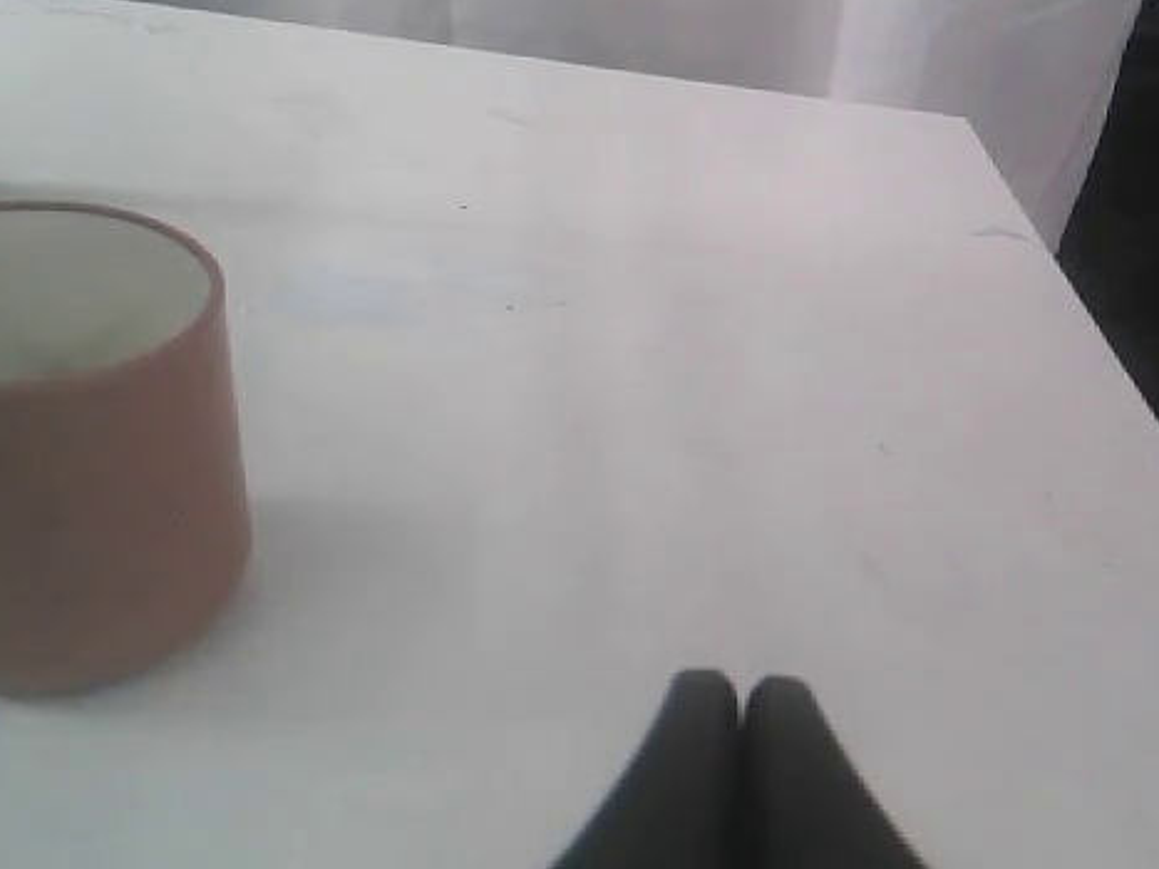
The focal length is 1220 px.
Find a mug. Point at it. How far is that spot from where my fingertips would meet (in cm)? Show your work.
Where the fingertips would meet: at (735, 768), depth ≈ 12.0 cm
Mug: at (80, 450), depth ≈ 25.7 cm
Forward = object depth − fingertip depth = 25.7 − 12.0 = 13.7 cm
Right of the fingertips ≈ -13.7 cm
Down from the fingertips ≈ -3.0 cm
Straight-line distance = √(forward² + right² + down²) = √(13.7² + (-13.7)² + (-3.0)²) = 19.6 cm
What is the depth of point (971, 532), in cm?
39.9
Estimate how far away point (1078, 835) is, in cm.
30.6
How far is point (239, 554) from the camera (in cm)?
32.7
